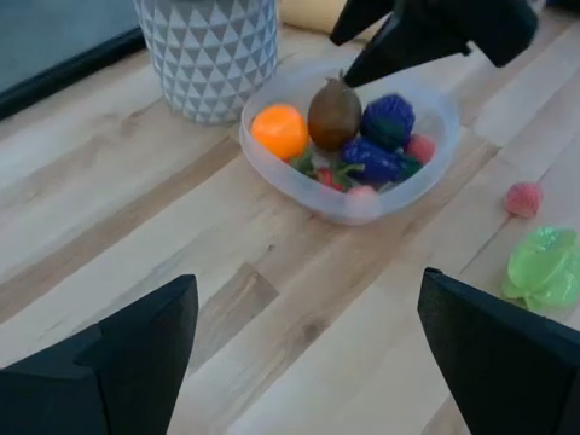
Q1. Identify whichever of point (552, 198) and point (537, 248) lies farther from the camera.
A: point (552, 198)
B: point (537, 248)
A1. A

Q2. Please tell me the depth of point (206, 336) as seen from the camera.
A: 11.2 in
B: 7.4 in
A2. A

Q3. Camera-to-point (396, 77) range?
A: 7.1 in
B: 15.3 in
C: 33.2 in
D: 71.9 in
A3. B

Q4. Need to know how much deeper point (268, 46) is than point (222, 372).
A: 0.7 in
B: 2.2 in
C: 1.2 in
D: 4.1 in
A4. D

Q5. What's the z-distance of point (169, 129) from the camera?
A: 22.5 in
B: 16.0 in
A5. B

